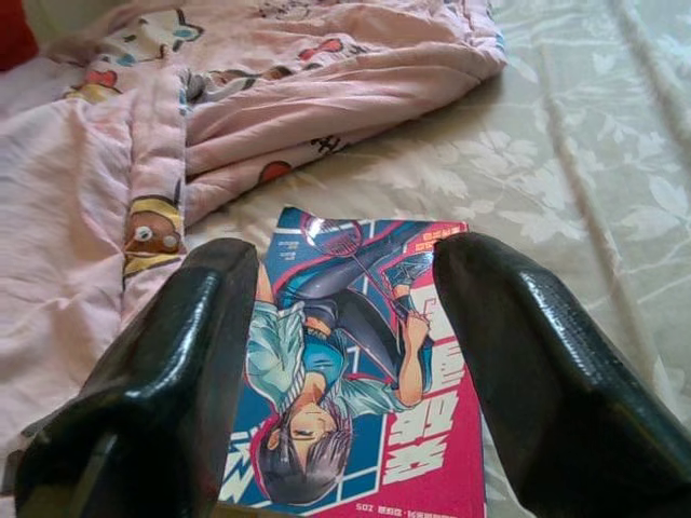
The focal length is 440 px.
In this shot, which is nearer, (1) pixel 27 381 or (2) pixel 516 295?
(2) pixel 516 295

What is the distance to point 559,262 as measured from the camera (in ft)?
0.991

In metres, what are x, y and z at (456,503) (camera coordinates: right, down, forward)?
(0.052, 0.117, 0.202)

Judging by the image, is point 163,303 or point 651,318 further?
point 651,318

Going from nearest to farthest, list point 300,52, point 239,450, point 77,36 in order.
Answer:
point 239,450
point 300,52
point 77,36

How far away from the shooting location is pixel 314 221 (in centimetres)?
33.6

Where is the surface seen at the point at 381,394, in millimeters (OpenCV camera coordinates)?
(21, 78, 241)

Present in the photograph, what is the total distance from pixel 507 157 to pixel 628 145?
0.345 ft

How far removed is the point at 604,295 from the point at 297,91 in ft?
1.011

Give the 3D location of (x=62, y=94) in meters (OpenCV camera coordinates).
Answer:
(-0.350, -0.198, 0.536)

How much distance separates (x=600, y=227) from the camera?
0.320 metres

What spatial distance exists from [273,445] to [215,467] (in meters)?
0.169

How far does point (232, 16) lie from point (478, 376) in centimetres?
75.0

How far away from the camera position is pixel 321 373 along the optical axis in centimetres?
25.1

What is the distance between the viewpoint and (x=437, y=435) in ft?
0.733

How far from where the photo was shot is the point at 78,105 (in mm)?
380

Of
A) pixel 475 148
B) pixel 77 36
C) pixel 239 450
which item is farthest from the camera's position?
pixel 77 36

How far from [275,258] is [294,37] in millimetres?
411

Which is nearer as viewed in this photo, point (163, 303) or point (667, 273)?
point (163, 303)

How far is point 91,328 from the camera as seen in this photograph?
0.269 metres

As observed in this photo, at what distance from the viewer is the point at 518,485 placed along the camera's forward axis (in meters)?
0.071

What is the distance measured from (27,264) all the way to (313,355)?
21.4cm

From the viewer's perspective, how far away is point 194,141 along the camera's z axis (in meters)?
0.388
